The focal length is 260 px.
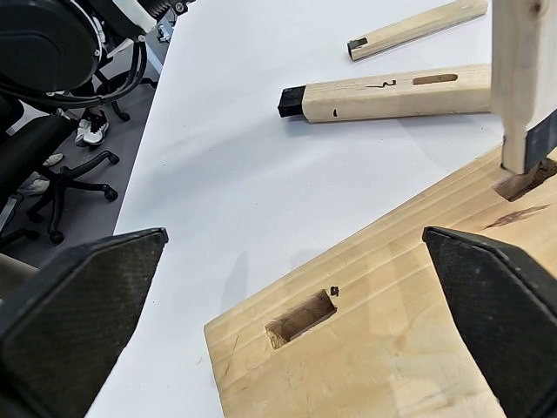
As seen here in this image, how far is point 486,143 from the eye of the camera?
0.608 ft

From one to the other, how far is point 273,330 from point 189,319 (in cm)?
7.8

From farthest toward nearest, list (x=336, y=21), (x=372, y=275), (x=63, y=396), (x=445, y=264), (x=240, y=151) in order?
(x=336, y=21)
(x=240, y=151)
(x=372, y=275)
(x=445, y=264)
(x=63, y=396)

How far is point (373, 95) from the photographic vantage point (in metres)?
0.21

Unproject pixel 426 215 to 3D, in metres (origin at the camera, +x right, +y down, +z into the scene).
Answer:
(0.074, -0.003, 0.144)

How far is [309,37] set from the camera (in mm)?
340

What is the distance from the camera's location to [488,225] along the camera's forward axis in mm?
131

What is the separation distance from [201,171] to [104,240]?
0.680 feet

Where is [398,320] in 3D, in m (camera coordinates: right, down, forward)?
(0.048, 0.045, 0.119)

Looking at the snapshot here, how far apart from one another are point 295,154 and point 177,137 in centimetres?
16.2

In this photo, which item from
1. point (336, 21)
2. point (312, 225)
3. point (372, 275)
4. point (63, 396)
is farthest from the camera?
point (336, 21)

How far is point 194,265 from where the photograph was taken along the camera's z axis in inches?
8.18

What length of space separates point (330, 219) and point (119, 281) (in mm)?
143

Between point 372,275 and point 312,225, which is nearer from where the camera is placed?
point 372,275

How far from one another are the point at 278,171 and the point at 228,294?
0.11 m

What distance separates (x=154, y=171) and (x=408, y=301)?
0.910 feet

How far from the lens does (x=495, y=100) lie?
11.6 centimetres

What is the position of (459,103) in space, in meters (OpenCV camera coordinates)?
(0.126, -0.088, 0.197)

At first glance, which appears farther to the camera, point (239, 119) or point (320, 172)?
point (239, 119)

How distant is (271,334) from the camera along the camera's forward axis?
136mm

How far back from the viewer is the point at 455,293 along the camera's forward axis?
0.08m

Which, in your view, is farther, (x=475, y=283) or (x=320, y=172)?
(x=320, y=172)

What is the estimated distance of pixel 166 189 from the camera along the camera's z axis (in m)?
0.27
